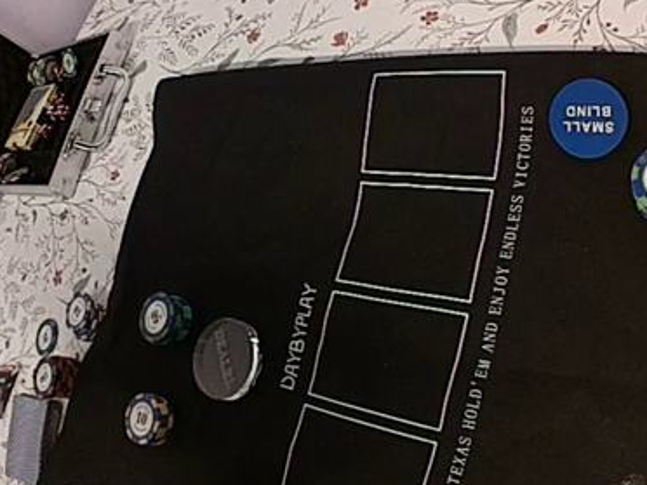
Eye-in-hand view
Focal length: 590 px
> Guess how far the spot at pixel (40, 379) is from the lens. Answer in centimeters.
49.7 centimeters.
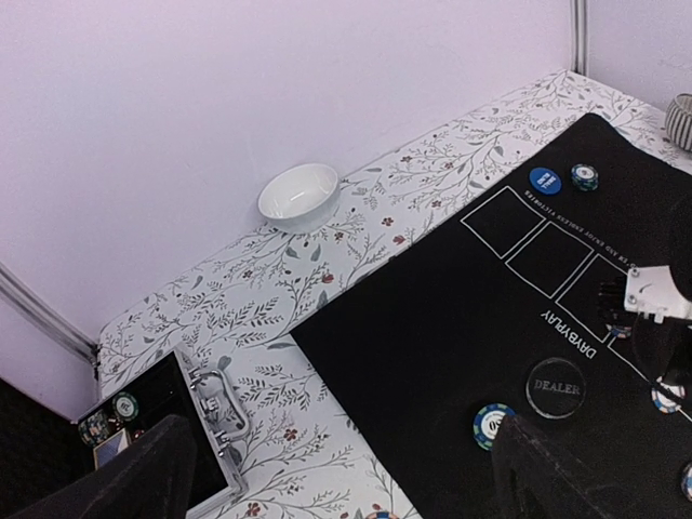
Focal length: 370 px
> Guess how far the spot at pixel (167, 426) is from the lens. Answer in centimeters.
8.2 centimeters.
